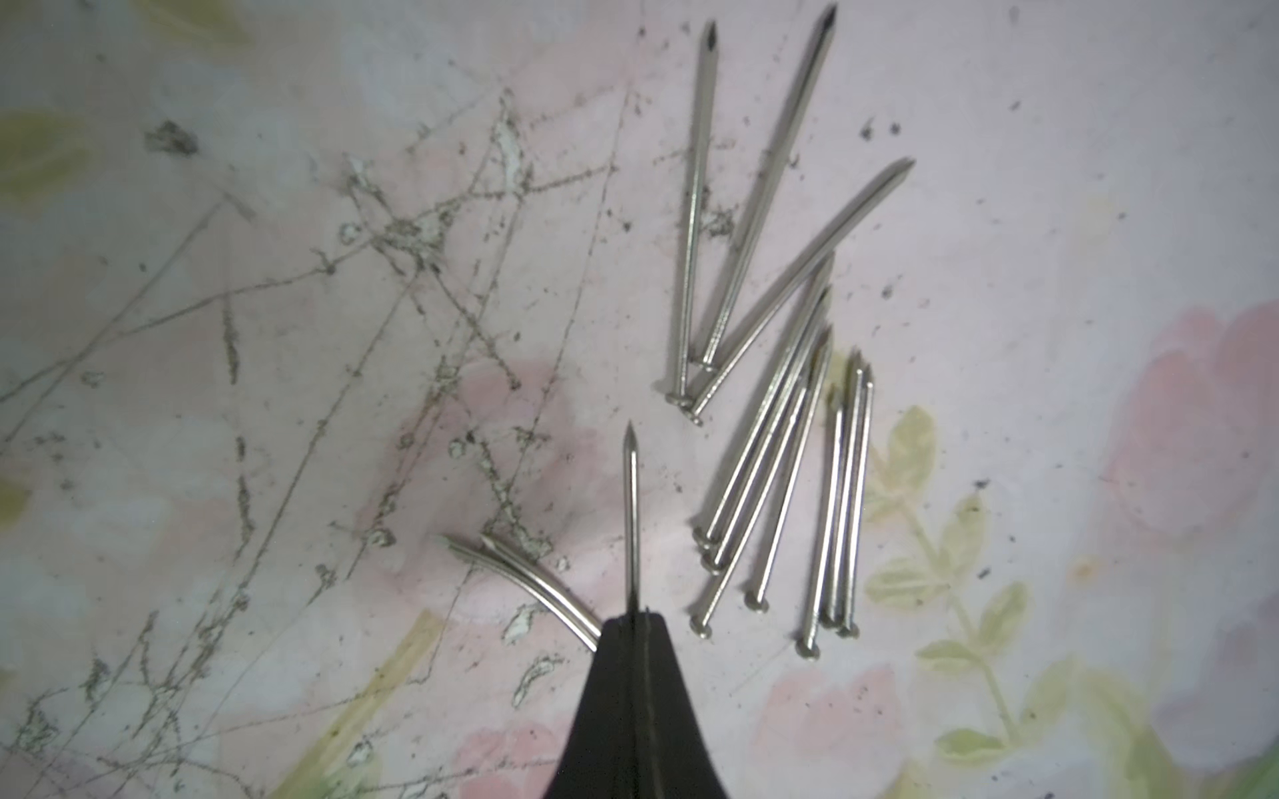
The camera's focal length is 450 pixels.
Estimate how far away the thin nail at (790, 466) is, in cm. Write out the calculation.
Real size ~ 7.5 cm
Edge pixels: (754, 610), (827, 325)
Apparent size = sqrt((827 - 754)**2 + (610 - 325)**2) = 294 px
Distance = focal length * real size / apparent size = 450 * 7.5 / 294 = 11.5 cm
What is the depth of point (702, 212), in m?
0.102
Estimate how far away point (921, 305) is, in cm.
11.2
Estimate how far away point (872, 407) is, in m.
0.117
